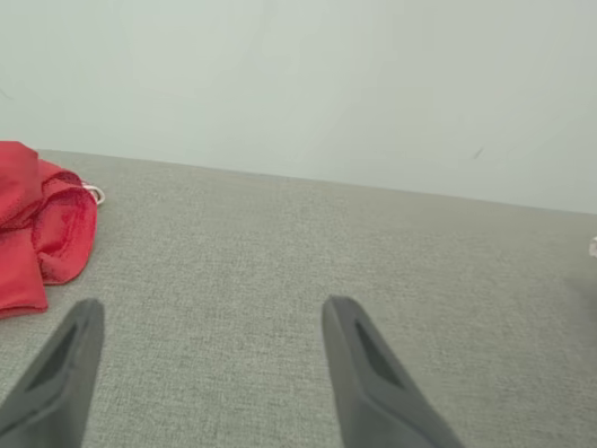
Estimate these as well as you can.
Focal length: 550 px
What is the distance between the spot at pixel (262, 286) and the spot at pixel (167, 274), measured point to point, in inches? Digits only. 2.2
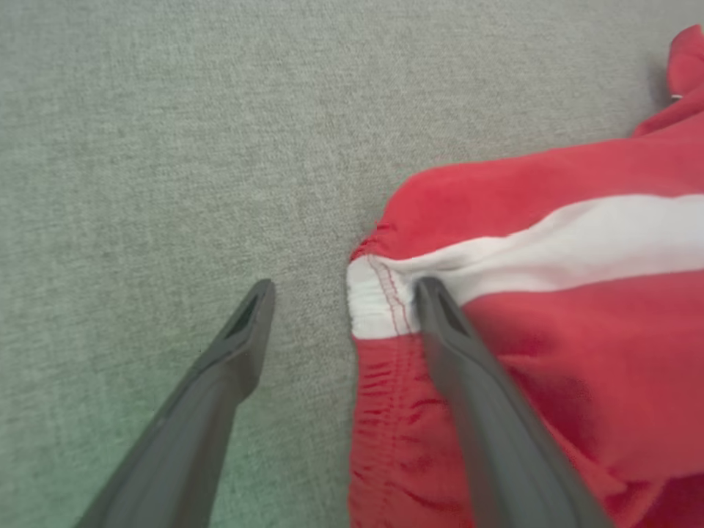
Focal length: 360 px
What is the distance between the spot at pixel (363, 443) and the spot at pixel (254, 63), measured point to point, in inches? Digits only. 5.2
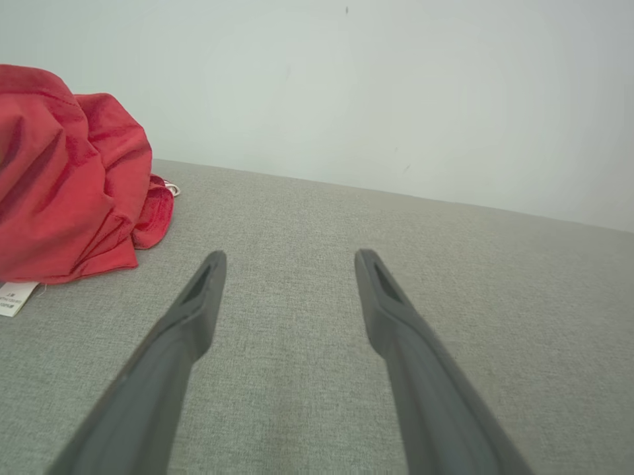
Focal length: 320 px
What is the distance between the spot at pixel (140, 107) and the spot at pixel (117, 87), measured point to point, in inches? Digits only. 2.0
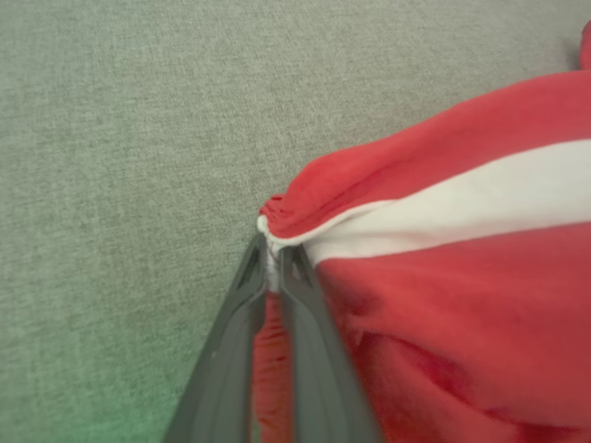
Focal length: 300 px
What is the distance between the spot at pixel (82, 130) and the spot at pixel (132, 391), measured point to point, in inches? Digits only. 3.5
